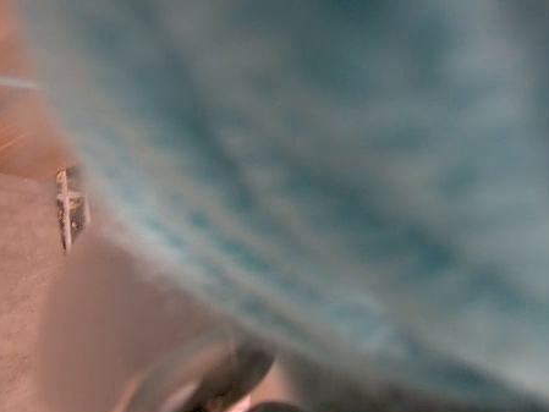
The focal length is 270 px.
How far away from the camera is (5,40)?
54.3 cm

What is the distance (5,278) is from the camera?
852 mm

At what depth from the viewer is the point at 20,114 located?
2.346 ft

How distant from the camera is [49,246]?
3.179 ft

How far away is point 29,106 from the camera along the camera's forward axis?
2.304 feet

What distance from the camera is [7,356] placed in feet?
2.642

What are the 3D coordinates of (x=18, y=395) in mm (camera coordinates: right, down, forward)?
(-681, 472, 800)

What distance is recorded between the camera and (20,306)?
86.0 cm

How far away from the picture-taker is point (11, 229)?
2.947 feet

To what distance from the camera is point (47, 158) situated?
35.72 inches
